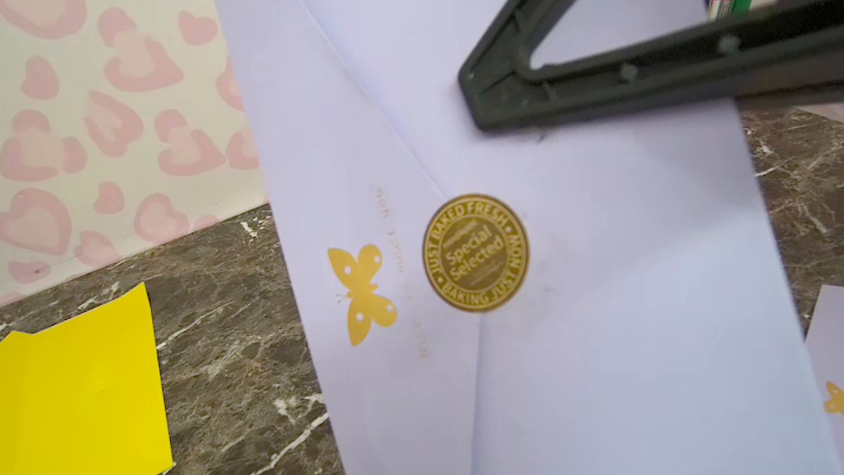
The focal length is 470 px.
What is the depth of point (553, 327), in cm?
9.9
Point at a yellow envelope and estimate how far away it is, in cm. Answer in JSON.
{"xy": [48, 428], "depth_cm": 36.4}
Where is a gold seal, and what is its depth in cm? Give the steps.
Location: (475, 243)
Edges: (423, 253), (528, 253)
Apparent span = 528 − 423 = 105 px
True span ≈ 2.5 cm
Distance from the camera = focal length × true span / apparent span = 470 × 2.5 / 105 = 11.2 cm
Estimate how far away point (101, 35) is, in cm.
44.4
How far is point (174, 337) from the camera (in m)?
0.42
